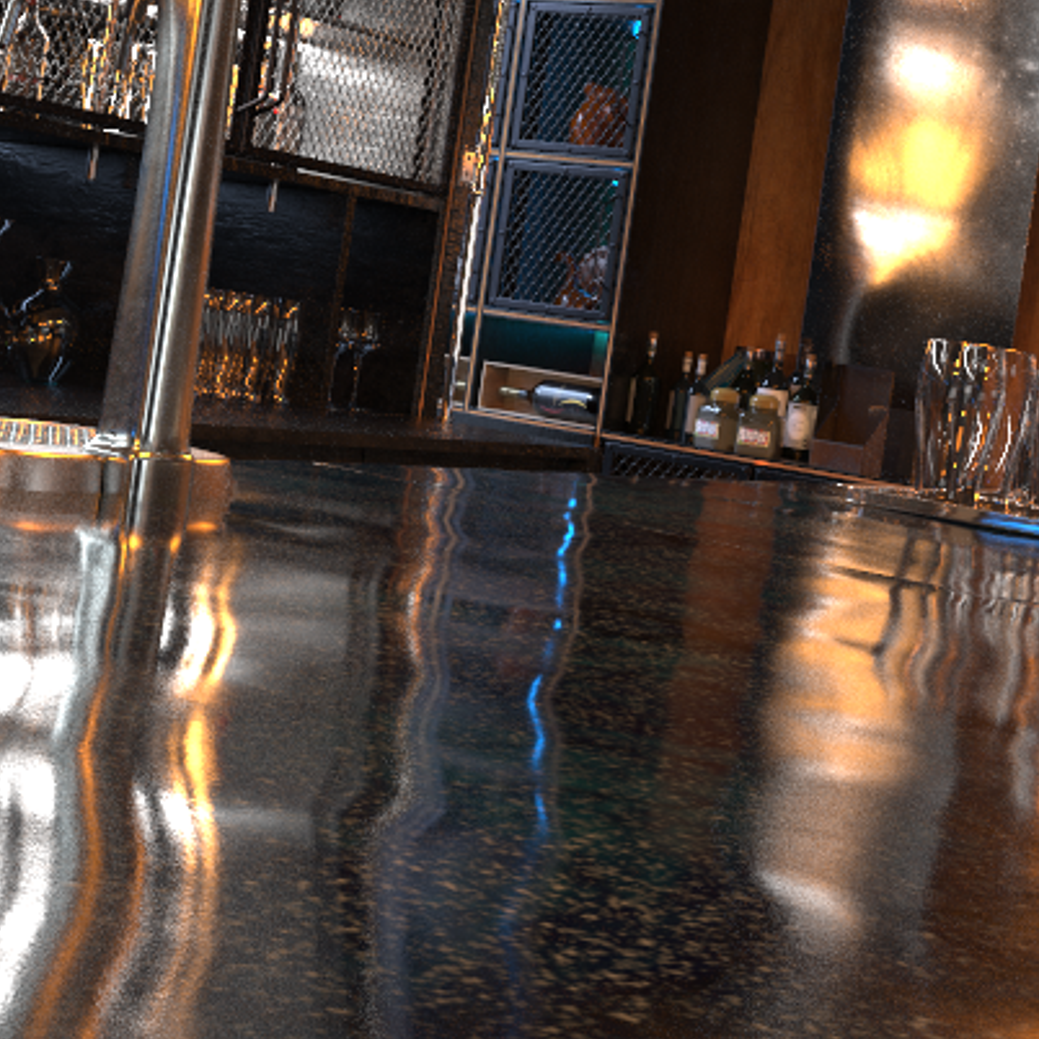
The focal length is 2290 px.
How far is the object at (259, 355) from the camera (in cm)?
499.4
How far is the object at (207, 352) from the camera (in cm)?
484.4
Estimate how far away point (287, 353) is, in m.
5.038
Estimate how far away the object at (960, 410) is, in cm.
279.3
